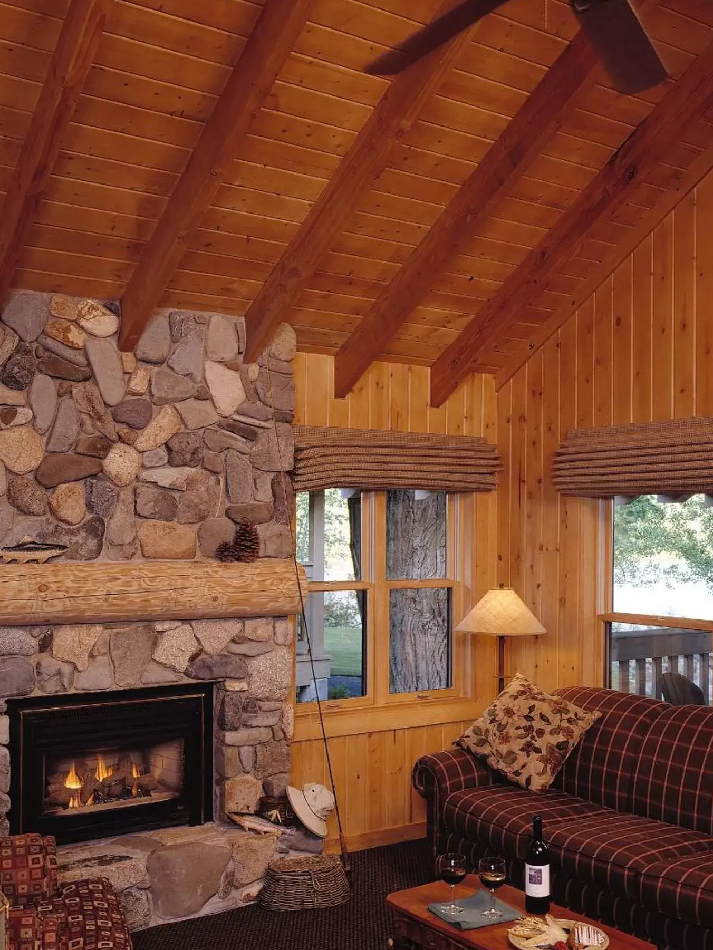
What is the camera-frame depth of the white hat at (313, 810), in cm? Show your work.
Edges: (319, 783), (319, 837)
True size across the view ≈ 26.4 cm
Size in pixels = 837 - 783 = 54 px
Focal length ≈ 1020 px
Depth = focal length * true size / size in pixels = 1020 * 26.4 / 54 = 498.7 cm
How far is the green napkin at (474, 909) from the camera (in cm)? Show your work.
Edges: (428, 907), (520, 918)
True size across the view ≈ 31.0 cm
Size in pixels = sqrt((520 - 428)^2 + (918 - 907)^2) = 93 px
Depth = focal length * true size / size in pixels = 1020 * 31.0 / 93 = 340.0 cm
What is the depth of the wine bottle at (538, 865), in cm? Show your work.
Edges: (538, 815), (538, 915)
True size across the view ≈ 32.7 cm
Size in pixels = 915 - 815 = 100 px
Depth = focal length * true size / size in pixels = 1020 * 32.7 / 100 = 333.5 cm
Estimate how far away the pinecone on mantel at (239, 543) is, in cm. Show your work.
Edges: (216, 548), (260, 548)
True size across the view ≈ 20.9 cm
Size in pixels = 260 - 216 = 44 px
Depth = focal length * true size / size in pixels = 1020 * 20.9 / 44 = 484.5 cm
